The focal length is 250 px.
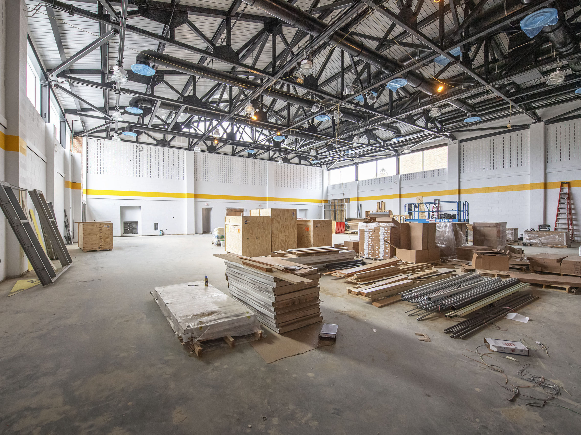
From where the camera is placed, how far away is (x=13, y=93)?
594cm

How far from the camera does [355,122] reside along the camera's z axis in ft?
45.4

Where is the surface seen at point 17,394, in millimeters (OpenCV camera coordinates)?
(-2120, 1385, 2059)

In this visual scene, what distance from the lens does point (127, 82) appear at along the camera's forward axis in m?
10.3

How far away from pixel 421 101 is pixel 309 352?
1152 centimetres

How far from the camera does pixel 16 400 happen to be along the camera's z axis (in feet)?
6.54

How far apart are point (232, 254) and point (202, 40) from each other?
7.06 m

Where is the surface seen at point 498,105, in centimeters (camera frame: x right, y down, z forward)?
(935, -505, 1113)

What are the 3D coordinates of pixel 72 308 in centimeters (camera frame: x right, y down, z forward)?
(-331, 139, 400)

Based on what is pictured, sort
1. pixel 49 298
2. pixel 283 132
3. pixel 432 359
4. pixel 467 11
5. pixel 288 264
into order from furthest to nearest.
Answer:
pixel 283 132
pixel 467 11
pixel 49 298
pixel 288 264
pixel 432 359

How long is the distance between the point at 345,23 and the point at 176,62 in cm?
521

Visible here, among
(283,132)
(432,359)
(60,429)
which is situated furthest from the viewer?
(283,132)

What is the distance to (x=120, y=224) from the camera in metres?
17.1

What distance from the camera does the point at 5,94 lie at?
587 cm

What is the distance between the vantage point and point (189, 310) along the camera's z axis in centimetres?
313

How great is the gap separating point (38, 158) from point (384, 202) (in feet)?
60.2

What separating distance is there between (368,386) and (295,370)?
0.65 meters

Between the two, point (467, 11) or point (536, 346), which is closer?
point (536, 346)

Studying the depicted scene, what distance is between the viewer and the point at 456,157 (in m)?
15.4

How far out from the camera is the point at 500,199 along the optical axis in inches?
544

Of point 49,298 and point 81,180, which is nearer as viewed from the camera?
point 49,298

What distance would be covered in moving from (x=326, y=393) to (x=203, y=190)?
19.6m

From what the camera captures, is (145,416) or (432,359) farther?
(432,359)
